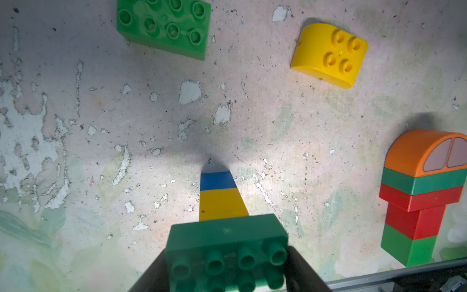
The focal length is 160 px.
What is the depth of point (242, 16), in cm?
13.9
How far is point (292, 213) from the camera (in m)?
0.197
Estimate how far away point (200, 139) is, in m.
0.161
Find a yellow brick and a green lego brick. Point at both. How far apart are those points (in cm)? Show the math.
Yellow brick: pixel (329, 51), depth ≈ 13.6 cm
Green lego brick: pixel (167, 25), depth ≈ 11.8 cm
Gap in the image plane ≈ 12.8 cm
Depth gap = 13.6 - 11.8 = 1.8 cm
Straight-line distance = √(gap in the image plane² + depth gap²) = √(12.8² + 1.8²) = 12.9 cm
